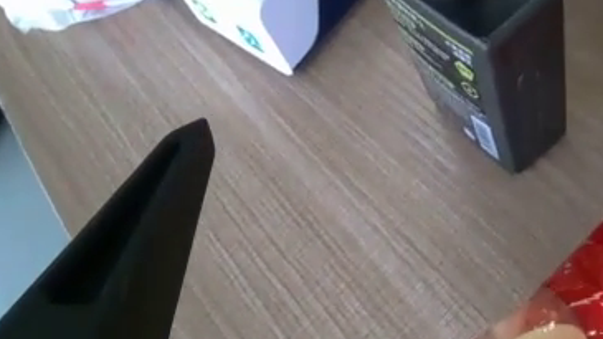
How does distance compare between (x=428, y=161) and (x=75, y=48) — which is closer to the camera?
(x=428, y=161)

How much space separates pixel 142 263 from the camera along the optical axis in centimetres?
9.2

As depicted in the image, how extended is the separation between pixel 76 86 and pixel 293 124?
0.180 metres

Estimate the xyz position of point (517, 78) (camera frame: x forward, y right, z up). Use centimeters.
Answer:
(17.5, 7.4, 3.1)

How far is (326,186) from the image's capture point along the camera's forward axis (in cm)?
27.9

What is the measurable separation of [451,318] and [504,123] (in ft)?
0.286

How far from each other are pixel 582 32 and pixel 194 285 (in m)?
0.235

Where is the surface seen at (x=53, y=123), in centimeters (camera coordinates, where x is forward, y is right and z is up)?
(39.2, -16.5, 3.2)

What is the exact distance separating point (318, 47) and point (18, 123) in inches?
8.96

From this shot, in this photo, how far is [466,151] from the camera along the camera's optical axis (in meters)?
0.252

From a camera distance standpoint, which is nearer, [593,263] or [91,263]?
[91,263]

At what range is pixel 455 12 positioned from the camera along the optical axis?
16.2 cm

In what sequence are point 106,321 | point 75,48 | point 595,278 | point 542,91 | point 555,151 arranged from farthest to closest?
point 75,48 > point 555,151 > point 542,91 > point 595,278 > point 106,321

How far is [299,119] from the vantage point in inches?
11.91

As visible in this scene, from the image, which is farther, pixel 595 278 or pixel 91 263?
pixel 595 278

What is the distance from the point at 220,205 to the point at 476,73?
171 mm

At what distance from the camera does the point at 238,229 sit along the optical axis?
0.957 feet

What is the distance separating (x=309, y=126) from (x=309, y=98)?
0.018m

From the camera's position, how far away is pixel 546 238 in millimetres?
219

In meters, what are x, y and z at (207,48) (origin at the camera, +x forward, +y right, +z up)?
(0.358, -0.059, 0.078)

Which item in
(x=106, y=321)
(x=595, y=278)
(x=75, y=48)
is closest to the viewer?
(x=106, y=321)

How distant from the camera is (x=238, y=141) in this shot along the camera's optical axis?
0.315m

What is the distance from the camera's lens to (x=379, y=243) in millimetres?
253
